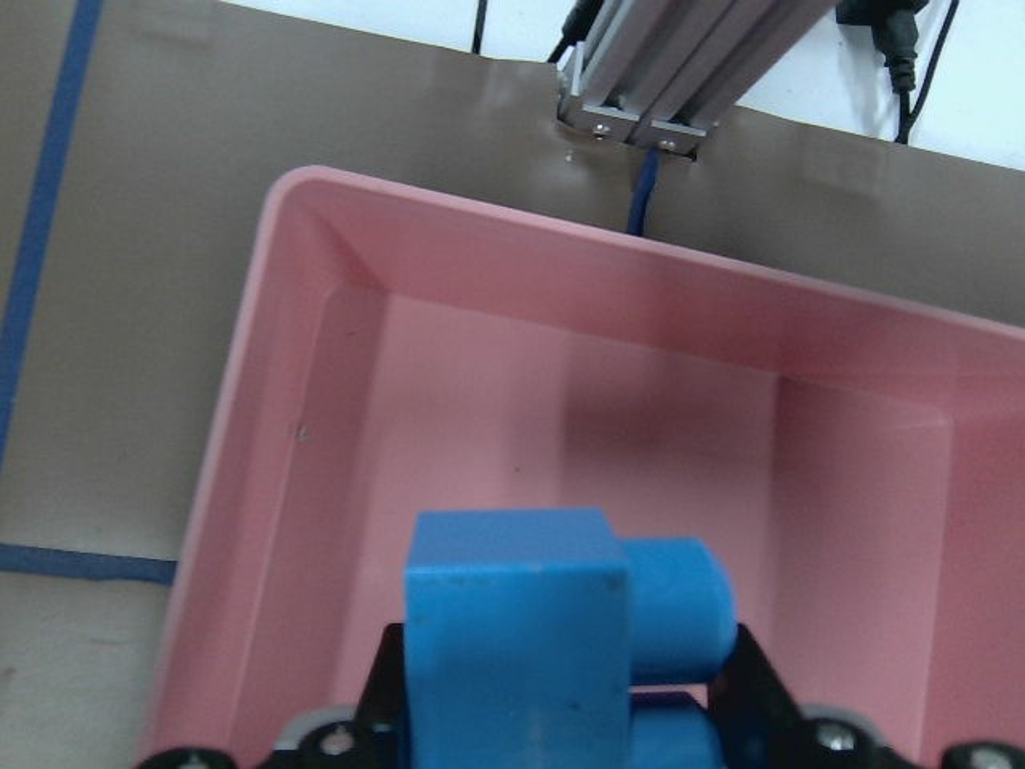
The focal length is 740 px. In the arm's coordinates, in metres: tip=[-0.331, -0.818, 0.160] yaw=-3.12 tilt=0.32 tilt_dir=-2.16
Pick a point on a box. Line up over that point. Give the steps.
Box: pixel (442, 353)
Going straight down, the gripper lands at: (574, 653)
Offset right in the picture ≈ -0.016 m
Offset up in the picture ≈ 0.095 m
Picture right, in the arm's axes = (cos(yaw), sin(yaw)) = (cos(-3.12), sin(-3.12)) = (-1.000, -0.022)
Picture up, in the arm's axes = (-sin(yaw), cos(yaw)) = (0.022, -1.000)
Move = offset right × picture right + offset up × picture up = -0.016 × (-1.000, -0.022) + 0.095 × (0.022, -1.000) = (0.018, -0.095) m
Goal = tip + move = (-0.331, -0.818) + (0.018, -0.095) = (-0.313, -0.913) m
Length of the move = √(0.018² + (-0.095)²) = 0.097 m
Lined up already (within 0.02 m)? 0.097 ≥ 0.02, so no
